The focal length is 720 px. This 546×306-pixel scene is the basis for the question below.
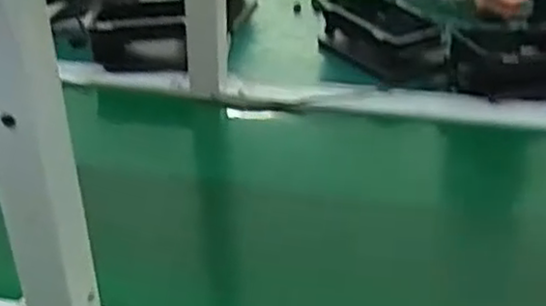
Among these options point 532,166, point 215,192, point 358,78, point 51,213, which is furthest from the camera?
point 358,78

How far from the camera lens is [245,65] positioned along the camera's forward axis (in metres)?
1.029

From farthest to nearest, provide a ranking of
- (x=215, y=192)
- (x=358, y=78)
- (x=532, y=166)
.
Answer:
(x=358, y=78) > (x=215, y=192) > (x=532, y=166)

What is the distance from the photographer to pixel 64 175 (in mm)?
492

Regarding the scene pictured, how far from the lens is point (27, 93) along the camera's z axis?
0.439 meters

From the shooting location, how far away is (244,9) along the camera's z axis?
117.5 cm

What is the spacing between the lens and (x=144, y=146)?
0.960m

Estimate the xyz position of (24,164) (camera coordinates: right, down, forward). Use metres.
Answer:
(-0.160, 0.007, 0.467)

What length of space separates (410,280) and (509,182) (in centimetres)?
17.3

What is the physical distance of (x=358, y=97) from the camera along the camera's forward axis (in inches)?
36.07

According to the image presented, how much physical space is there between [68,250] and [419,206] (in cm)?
51.9

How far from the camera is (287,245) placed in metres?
0.955

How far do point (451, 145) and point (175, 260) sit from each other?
393mm

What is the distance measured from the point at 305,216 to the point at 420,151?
0.171 meters

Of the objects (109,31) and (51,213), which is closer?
(51,213)

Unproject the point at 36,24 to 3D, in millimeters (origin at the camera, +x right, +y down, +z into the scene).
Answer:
(-142, -77, 434)

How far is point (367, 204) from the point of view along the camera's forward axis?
931mm

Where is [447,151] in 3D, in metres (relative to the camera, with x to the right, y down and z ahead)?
(0.217, -0.002, 0.898)

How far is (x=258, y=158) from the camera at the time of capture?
3.102 ft

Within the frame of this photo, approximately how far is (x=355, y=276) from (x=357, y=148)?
0.167 m

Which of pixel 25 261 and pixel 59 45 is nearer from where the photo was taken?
pixel 25 261

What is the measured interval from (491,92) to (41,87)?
62.4cm

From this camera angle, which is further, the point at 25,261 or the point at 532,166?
the point at 532,166
